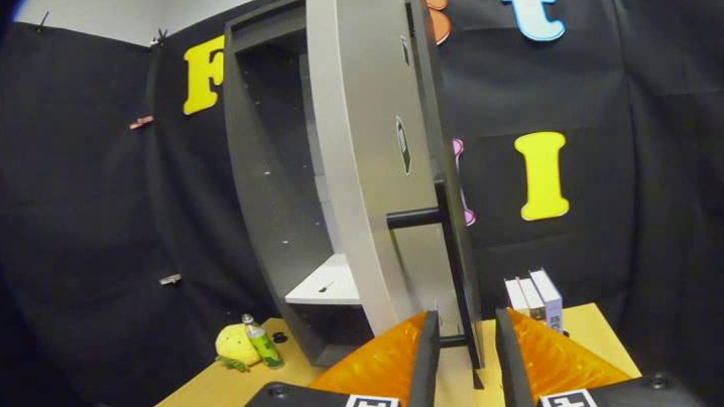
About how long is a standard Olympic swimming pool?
50 metres

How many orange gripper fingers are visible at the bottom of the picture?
Two

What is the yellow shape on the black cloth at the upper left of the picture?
It is a yellow letter F.

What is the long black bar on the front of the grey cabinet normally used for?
Pulling the door open

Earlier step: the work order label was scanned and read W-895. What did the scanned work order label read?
W-895

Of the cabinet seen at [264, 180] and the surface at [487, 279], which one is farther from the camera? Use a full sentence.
Of the two, the surface at [487, 279] and the cabinet seen at [264, 180], the farther is the surface at [487, 279].

